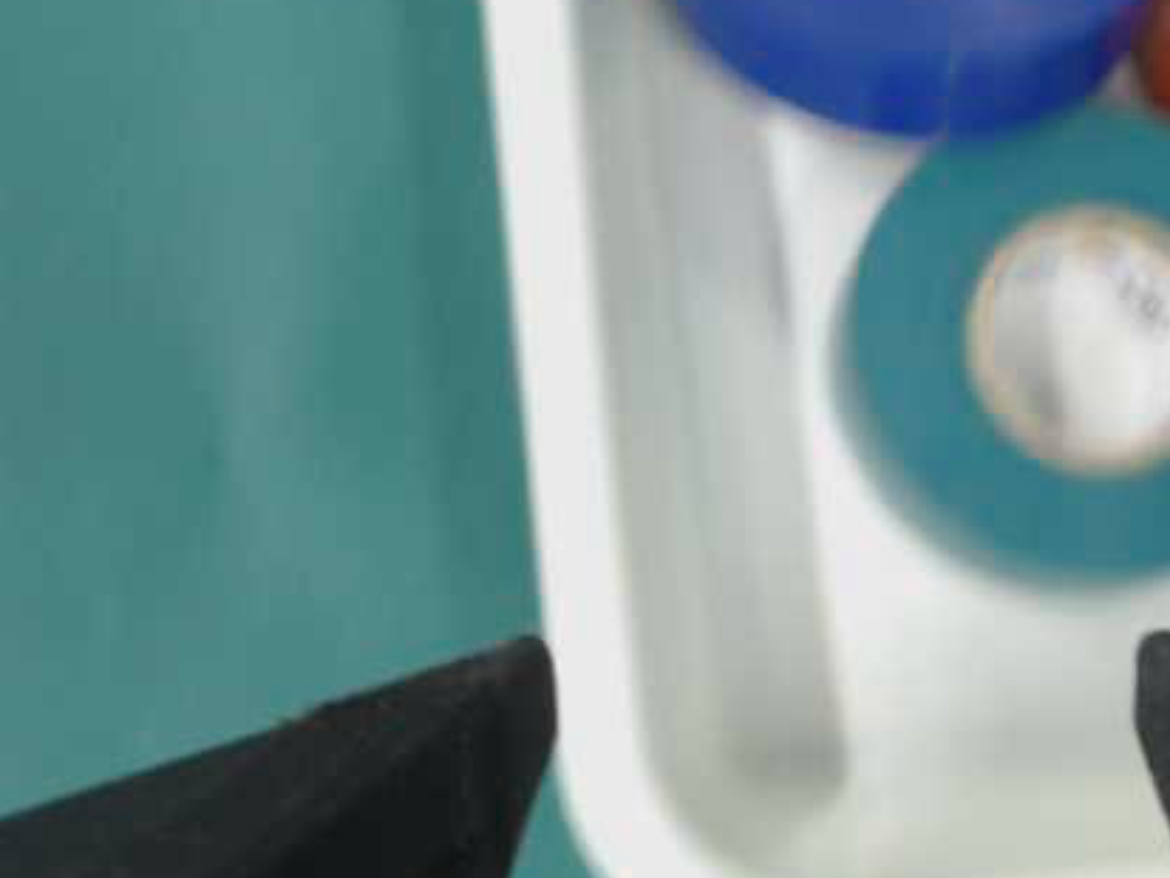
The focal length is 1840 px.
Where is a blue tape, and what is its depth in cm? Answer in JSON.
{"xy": [987, 41], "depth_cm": 24.7}
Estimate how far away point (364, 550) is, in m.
0.257
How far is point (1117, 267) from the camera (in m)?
0.268
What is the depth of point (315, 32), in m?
0.266
